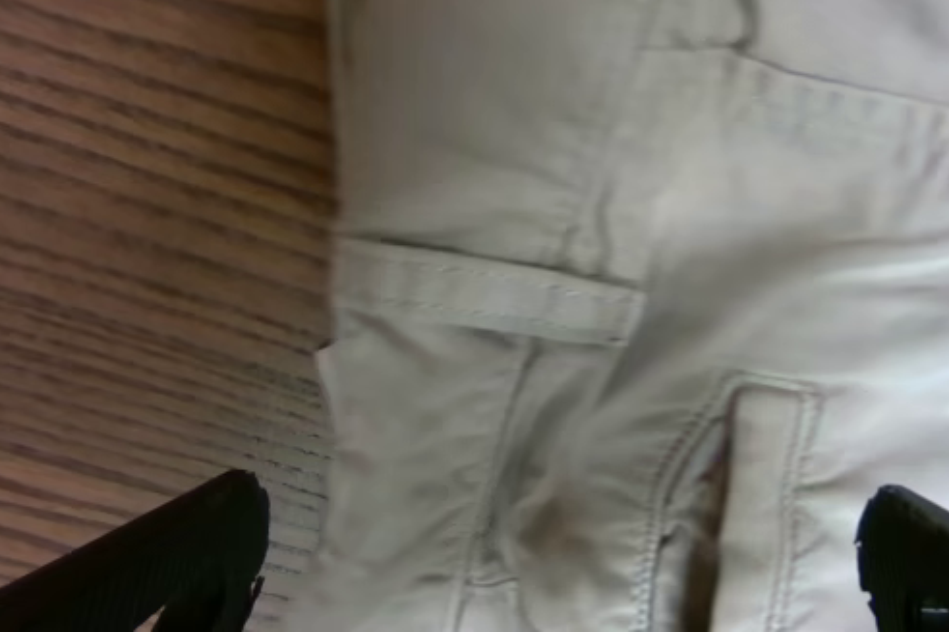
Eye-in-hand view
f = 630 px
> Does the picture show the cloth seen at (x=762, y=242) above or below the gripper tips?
above
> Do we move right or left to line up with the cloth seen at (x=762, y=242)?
right
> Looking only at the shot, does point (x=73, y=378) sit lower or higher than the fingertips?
higher
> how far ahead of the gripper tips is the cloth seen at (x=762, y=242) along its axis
6.6 cm
